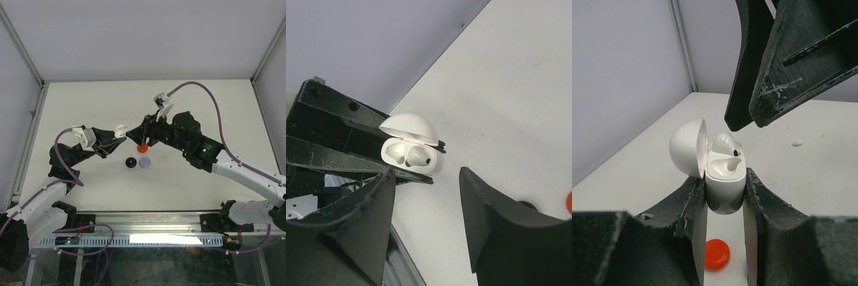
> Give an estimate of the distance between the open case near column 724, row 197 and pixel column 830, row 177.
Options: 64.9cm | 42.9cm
42.9cm
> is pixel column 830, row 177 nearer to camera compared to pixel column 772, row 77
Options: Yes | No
No
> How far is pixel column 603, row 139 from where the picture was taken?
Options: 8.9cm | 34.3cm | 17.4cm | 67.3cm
67.3cm
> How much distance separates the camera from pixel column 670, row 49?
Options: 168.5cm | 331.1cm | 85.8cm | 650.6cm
85.8cm
